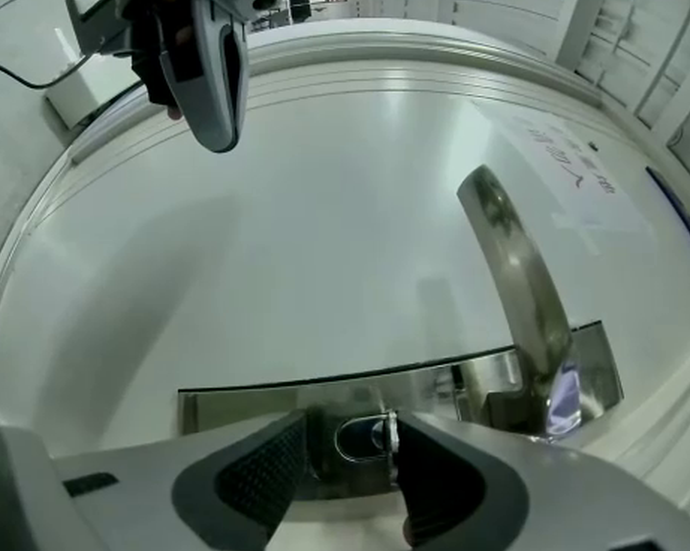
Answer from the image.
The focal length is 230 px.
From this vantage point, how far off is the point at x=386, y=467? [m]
Approximately 0.098m.
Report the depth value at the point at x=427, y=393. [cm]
Approximately 11.6cm.
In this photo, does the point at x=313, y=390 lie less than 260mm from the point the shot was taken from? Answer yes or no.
yes
